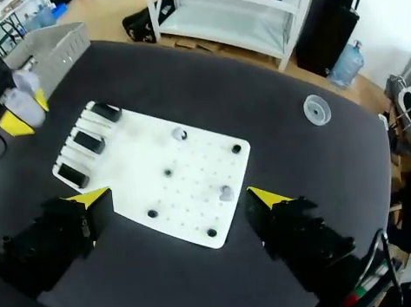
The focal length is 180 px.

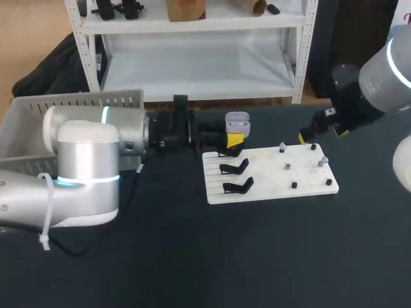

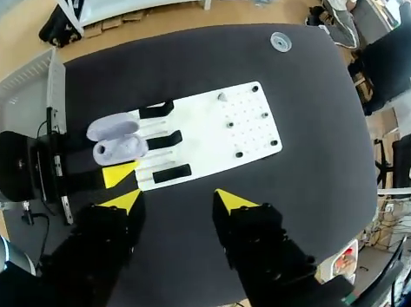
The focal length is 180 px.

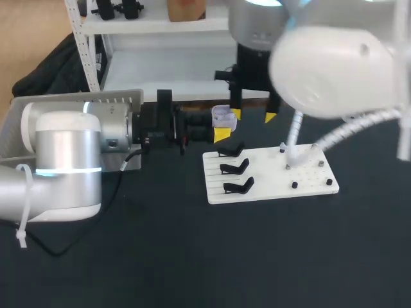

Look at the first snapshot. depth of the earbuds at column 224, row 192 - 9 inches
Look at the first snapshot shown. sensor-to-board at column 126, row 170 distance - 10 inches
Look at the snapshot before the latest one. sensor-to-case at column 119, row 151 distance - 6 inches
